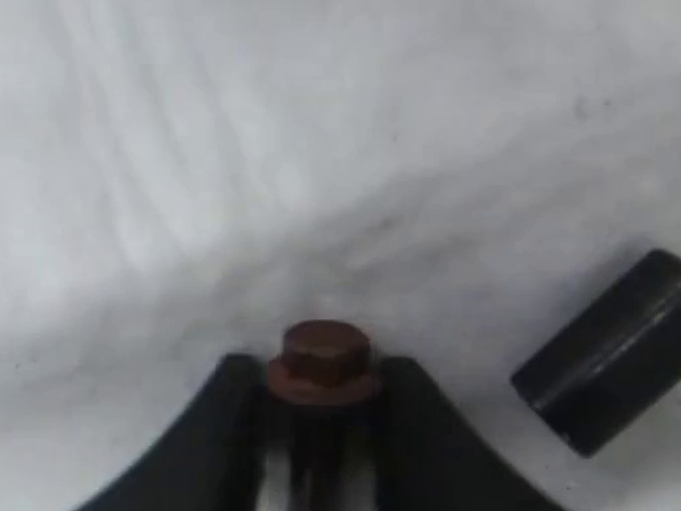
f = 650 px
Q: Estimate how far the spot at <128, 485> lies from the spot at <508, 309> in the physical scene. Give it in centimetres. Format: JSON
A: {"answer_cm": 7.4}
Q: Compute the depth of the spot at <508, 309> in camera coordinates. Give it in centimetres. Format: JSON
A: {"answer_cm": 12.2}
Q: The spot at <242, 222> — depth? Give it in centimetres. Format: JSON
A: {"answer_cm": 11.7}
